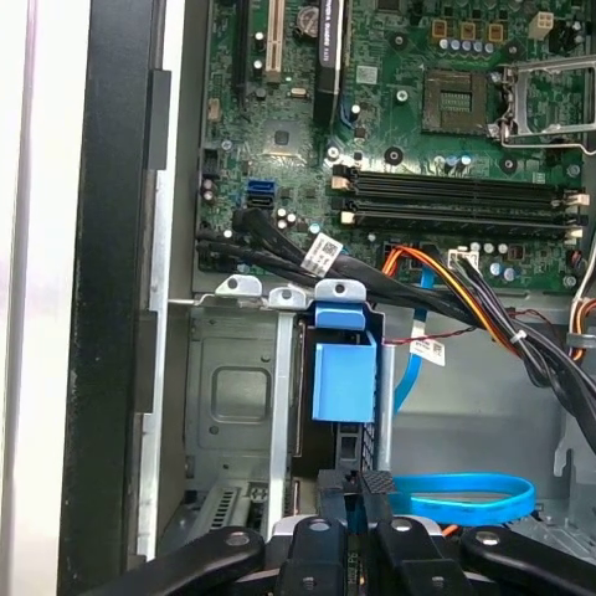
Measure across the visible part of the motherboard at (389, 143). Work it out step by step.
Physical size ≈ 22.3 cm
Endpoints: (202, 140), (561, 146)
Size in pixels = √((561 - 202)² + (146 - 140)²) = 359 px
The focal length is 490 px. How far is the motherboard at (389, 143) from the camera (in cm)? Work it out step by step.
Depth = focal length × physical size / size in pixels = 490 × 22.3 / 359 = 30.4 cm
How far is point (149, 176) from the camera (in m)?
0.152
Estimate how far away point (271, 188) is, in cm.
30.3
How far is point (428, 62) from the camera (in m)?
0.315
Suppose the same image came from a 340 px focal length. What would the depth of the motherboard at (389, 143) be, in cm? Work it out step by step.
Depth = focal length × physical size / size in pixels = 340 × 22.3 / 359 = 21.1 cm
